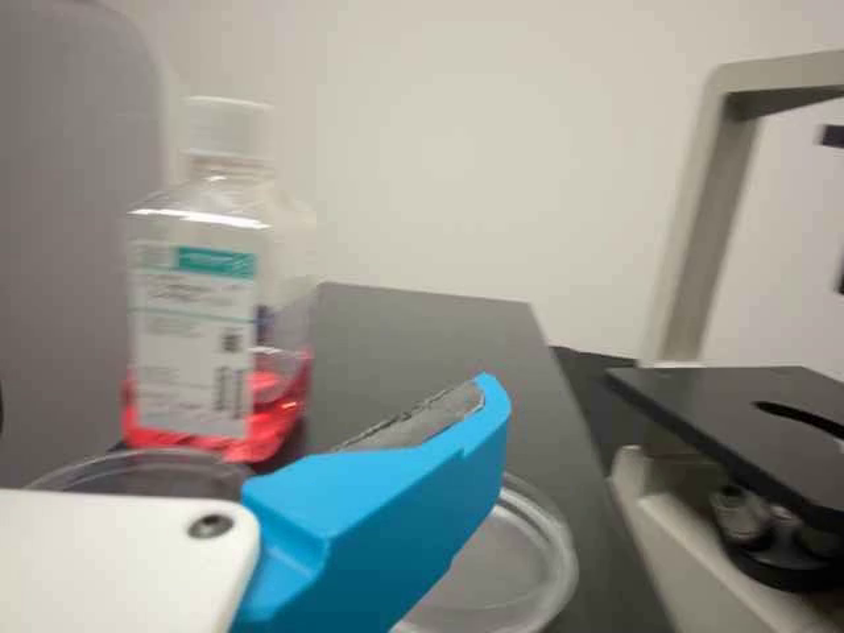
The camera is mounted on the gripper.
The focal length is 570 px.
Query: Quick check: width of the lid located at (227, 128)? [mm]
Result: Somewhere near 25 mm.
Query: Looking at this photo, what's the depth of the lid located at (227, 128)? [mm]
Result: It's 262 mm away.
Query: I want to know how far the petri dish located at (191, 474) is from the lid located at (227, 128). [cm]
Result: Around 16 cm, point to point.
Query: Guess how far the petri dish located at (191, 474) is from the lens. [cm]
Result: Maybe 27 cm.
